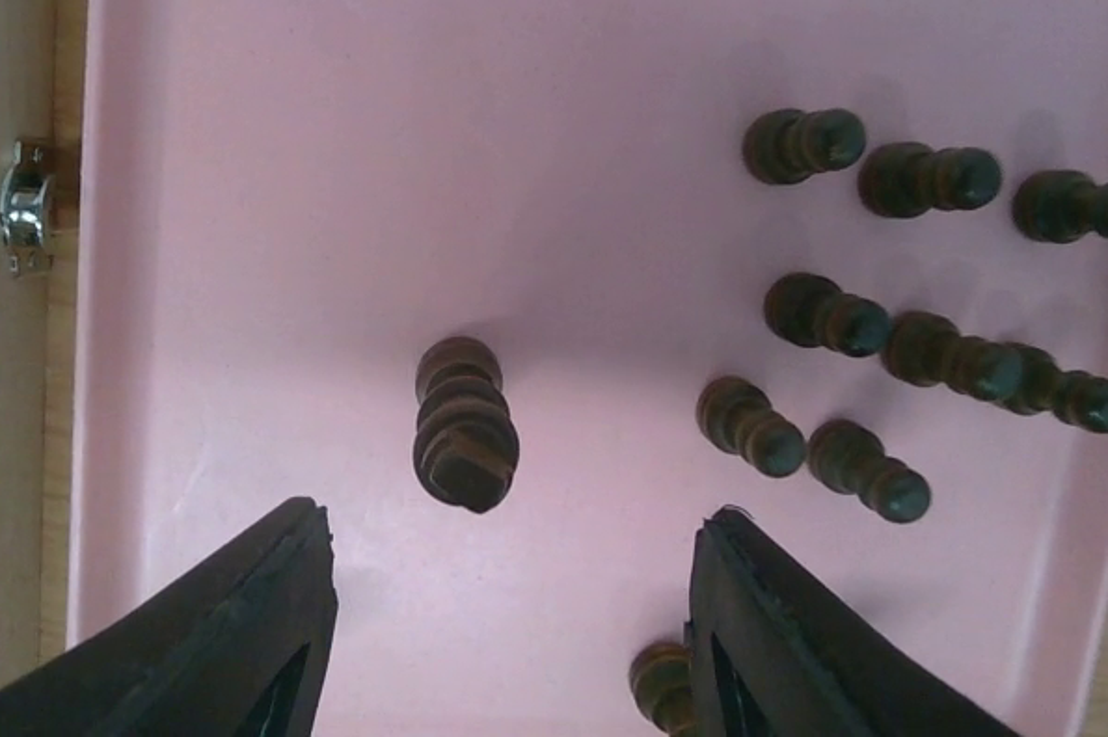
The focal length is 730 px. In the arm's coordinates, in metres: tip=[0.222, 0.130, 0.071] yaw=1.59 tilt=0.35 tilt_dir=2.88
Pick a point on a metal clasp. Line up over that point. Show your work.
Metal clasp: at (28, 207)
Spot straight below the gripper: (515, 520)
Error right in the image ≈ -0.085 m
Error up in the image ≈ 0.044 m
Image right, in the arm's axes = (cos(yaw), sin(yaw)) = (cos(1.59), sin(1.59)) = (-0.019, 1.000)
Image up, in the arm's axes = (-sin(yaw), cos(yaw)) = (-1.000, -0.019)
Move = error right * image right + error up * image up = -0.085 * (-0.019, 1.000) + 0.044 * (-1.000, -0.019) = (-0.042, -0.086) m
Target = tip + move = (0.222, 0.130) + (-0.042, -0.086) = (0.180, 0.044) m
Distance to move = sqrt((-0.042)^2 + (-0.086)^2) = 0.096 m
Lined up before moving (within 0.02 m)? 0.096 >= 0.02, so no
